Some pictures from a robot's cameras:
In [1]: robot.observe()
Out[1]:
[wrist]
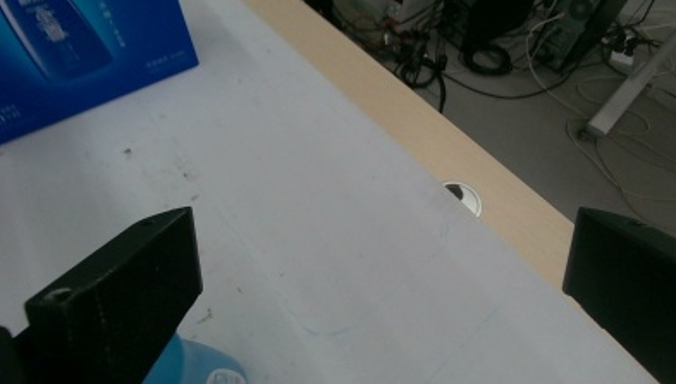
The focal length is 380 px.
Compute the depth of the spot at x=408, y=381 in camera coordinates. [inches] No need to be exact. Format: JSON {"value_in": 12}
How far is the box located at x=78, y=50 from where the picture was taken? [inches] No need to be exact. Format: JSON {"value_in": 16}
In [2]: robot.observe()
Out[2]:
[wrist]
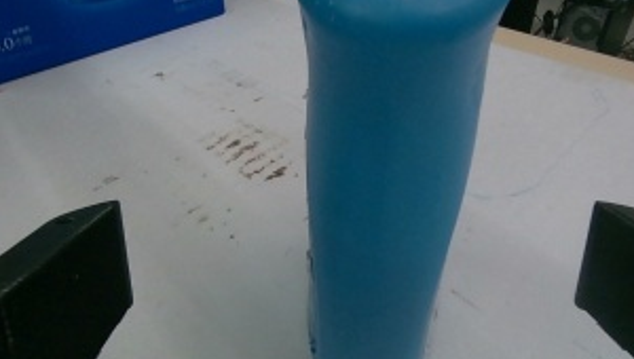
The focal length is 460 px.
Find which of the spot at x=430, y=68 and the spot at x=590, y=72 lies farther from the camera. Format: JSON {"value": "spot at x=590, y=72"}
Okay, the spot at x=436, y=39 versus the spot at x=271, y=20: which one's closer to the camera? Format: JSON {"value": "spot at x=436, y=39"}
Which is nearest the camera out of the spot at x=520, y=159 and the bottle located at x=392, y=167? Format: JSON {"value": "bottle located at x=392, y=167"}
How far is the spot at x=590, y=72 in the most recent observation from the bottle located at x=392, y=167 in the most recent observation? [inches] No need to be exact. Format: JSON {"value_in": 14}
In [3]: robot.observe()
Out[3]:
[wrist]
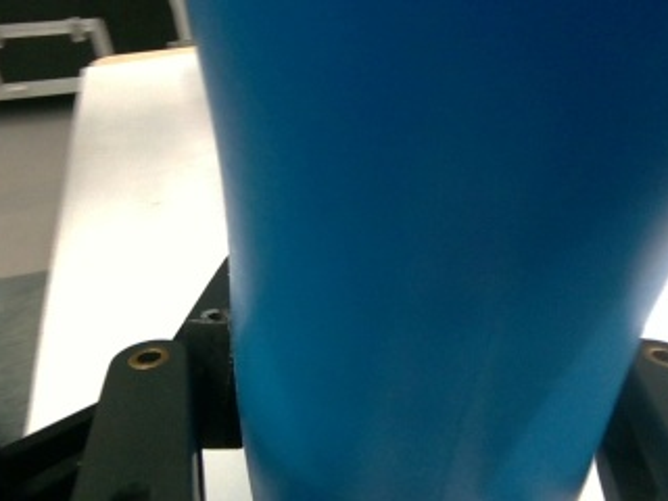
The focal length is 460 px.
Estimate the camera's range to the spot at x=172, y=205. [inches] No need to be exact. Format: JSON {"value_in": 12}
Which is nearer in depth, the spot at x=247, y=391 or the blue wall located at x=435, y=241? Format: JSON {"value": "blue wall located at x=435, y=241"}
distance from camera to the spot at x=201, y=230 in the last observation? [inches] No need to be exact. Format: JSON {"value_in": 11}
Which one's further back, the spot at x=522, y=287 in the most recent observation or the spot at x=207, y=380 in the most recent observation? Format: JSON {"value": "spot at x=207, y=380 in the most recent observation"}
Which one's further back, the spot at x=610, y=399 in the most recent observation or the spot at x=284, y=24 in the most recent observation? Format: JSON {"value": "spot at x=610, y=399 in the most recent observation"}
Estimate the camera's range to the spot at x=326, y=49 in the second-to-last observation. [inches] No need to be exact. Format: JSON {"value_in": 4}
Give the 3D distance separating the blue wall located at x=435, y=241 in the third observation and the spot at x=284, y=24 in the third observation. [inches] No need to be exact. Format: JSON {"value_in": 1}
